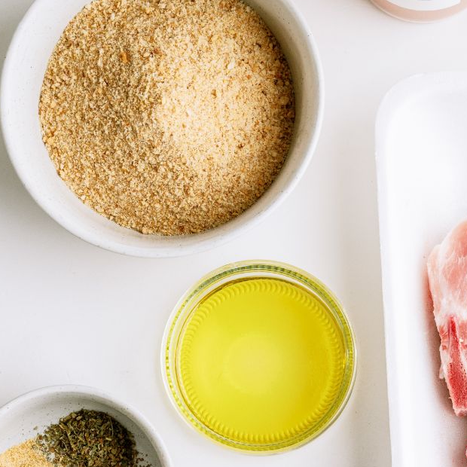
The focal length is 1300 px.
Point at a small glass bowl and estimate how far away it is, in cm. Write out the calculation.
Location: (193, 308)
Edges: (173, 309), (347, 400)
Span in the image = sqrt((347 - 173)^2 + (400 - 309)^2) = 196 px
True span: about 8.5 cm
Depth = focal length * true span / span in the image = 1300 * 8.5 / 196 = 56.4 cm
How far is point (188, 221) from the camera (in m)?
0.55
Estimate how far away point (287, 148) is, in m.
0.55
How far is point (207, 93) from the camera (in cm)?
53.5
